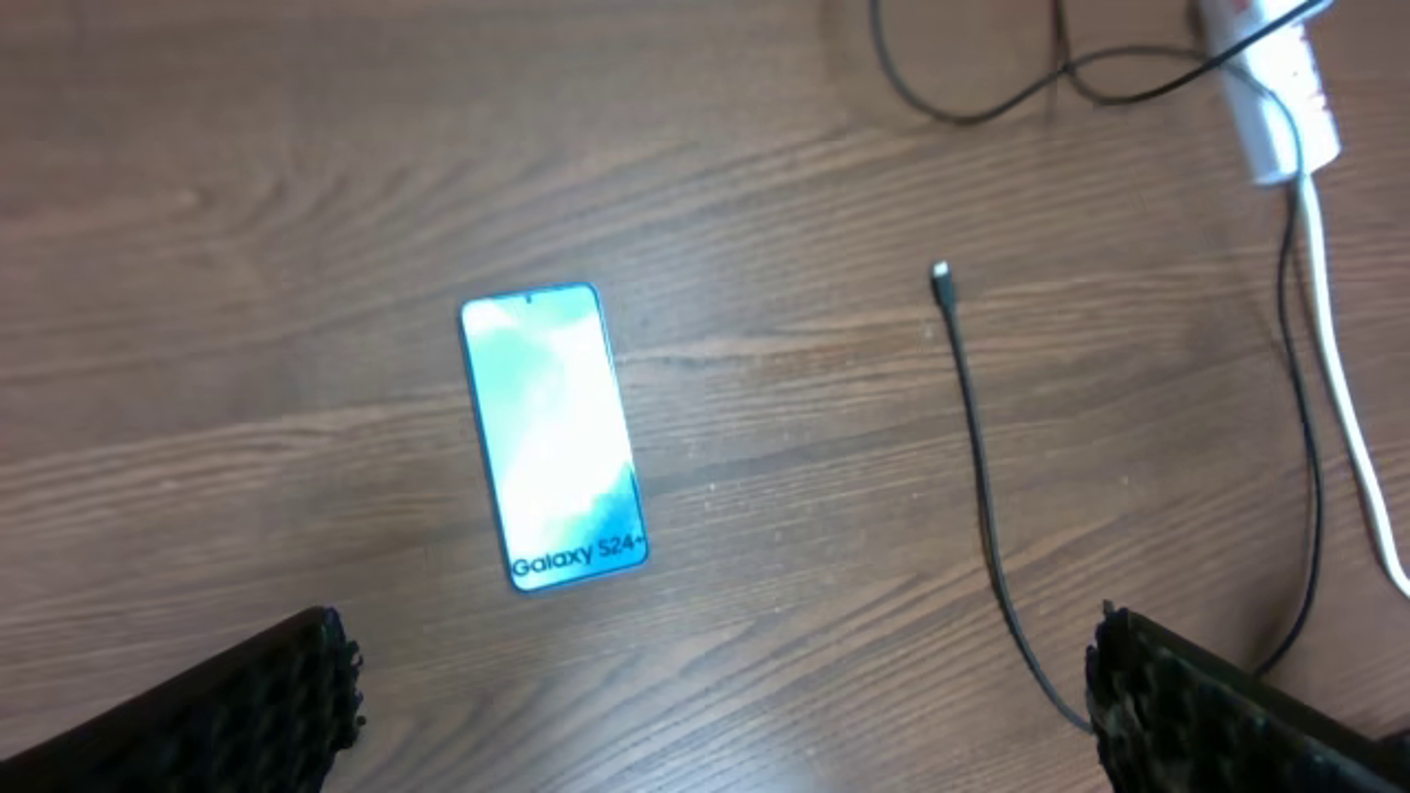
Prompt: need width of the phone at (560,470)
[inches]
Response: I'd say 3 in.

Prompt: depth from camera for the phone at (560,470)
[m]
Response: Estimated at 0.38 m.

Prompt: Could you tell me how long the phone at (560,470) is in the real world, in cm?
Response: I make the phone at (560,470) about 16 cm.

